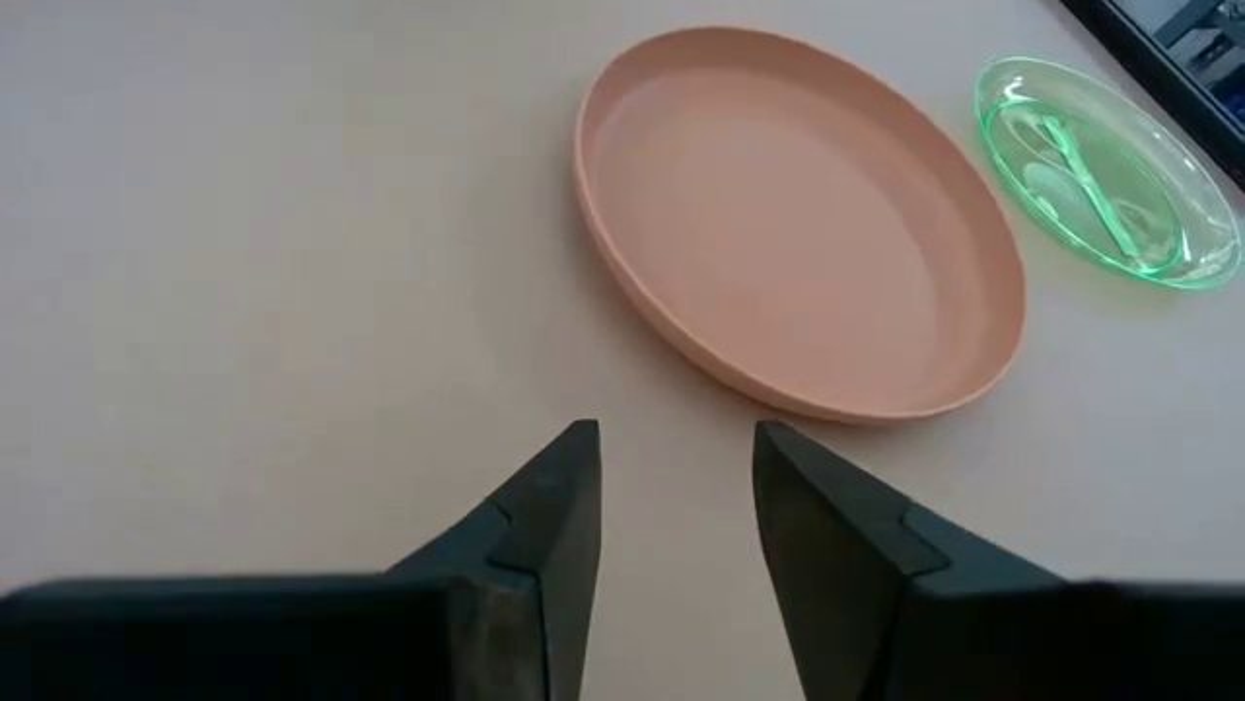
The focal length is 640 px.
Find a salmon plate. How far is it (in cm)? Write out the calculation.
Pixel: (798, 215)
Endpoints: (598, 80), (997, 379)
Apparent size = sqrt((997 - 598)**2 + (379 - 80)**2) = 499 px
Actual size ~ 18.4 cm
Depth = focal length * actual size / apparent size = 640 * 18.4 / 499 = 23.6 cm
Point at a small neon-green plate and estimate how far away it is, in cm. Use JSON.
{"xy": [1105, 166], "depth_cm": 35.1}
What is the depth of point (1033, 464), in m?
0.231
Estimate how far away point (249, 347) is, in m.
0.170
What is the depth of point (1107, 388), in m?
0.263
